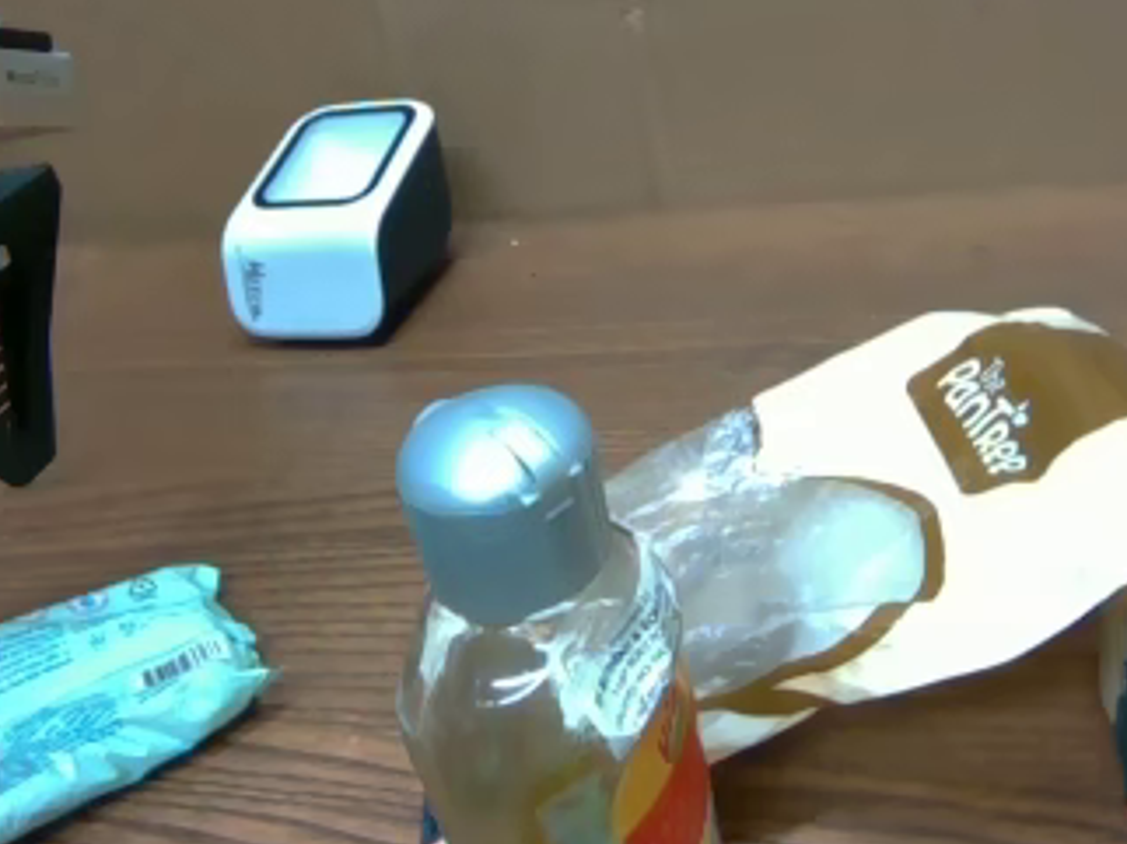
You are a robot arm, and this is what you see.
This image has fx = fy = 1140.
**Question:** Which direction on screen, down or up, brings the white barcode scanner to the tan pouch?
**Answer:** Down

**Question:** Horizontal direction for moving the bottle to the white barcode scanner? (left/right)
**Answer:** Left

**Question:** If the bottle at (547, 695) marks the destination, how far should the tan pouch at (985, 471) travel left/right, up/down and forward/back as the camera sees it?
**Answer:** Left: 10.7 centimetres / down: 1.5 centimetres / back: 11.0 centimetres

**Question:** To reach where the white barcode scanner sits, must the bottle move closer to the camera or farther from the camera?
**Answer:** Farther

**Question:** From this view, does the white barcode scanner appear wider than 5 centimetres? (yes/no)
**Answer:** Yes

